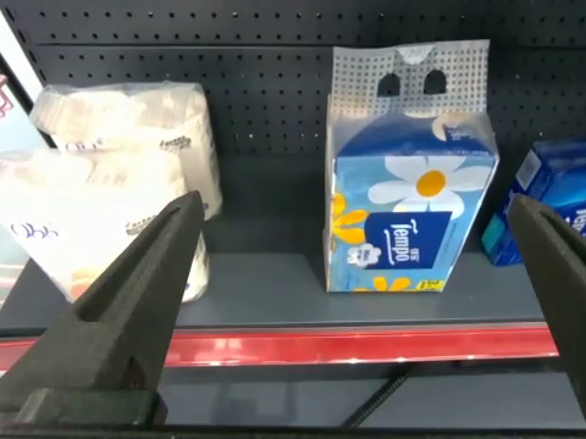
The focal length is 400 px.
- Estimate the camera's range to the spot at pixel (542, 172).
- From the lens, the spot at pixel (542, 172) is about 0.379 m away.
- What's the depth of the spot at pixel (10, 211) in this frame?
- The spot at pixel (10, 211) has a depth from the camera of 0.352 m.
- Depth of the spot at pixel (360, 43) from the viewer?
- The distance between the lens and the spot at pixel (360, 43) is 0.504 m.
